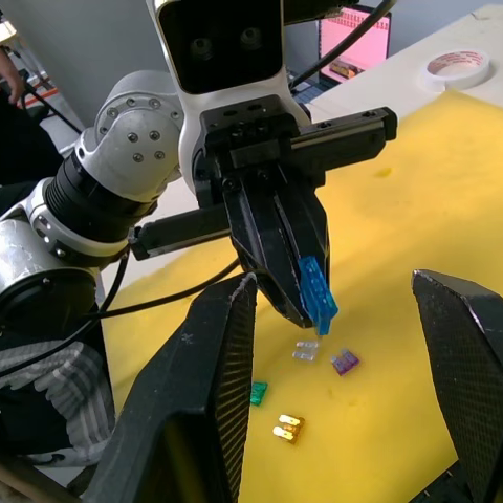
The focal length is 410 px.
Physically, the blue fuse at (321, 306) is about 0.02 m in length.
